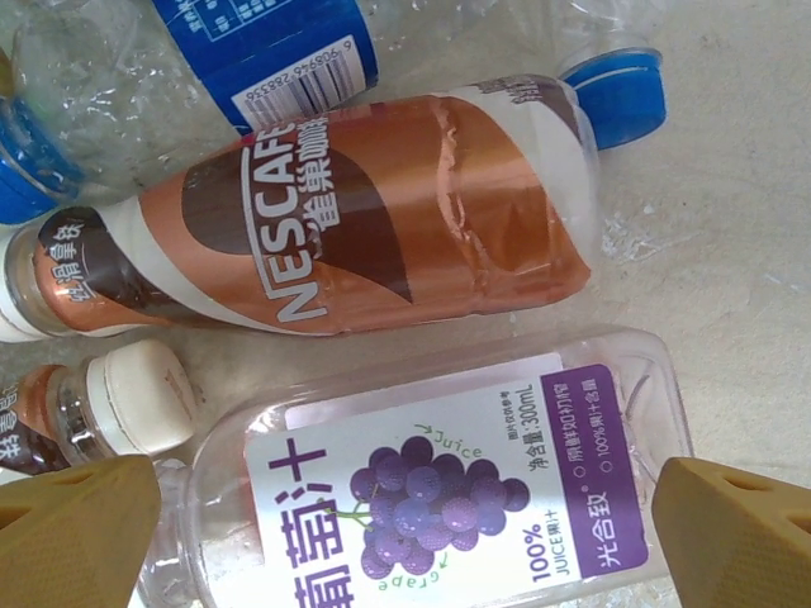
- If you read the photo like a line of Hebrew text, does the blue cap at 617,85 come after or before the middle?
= before
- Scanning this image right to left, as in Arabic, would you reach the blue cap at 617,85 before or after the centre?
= before
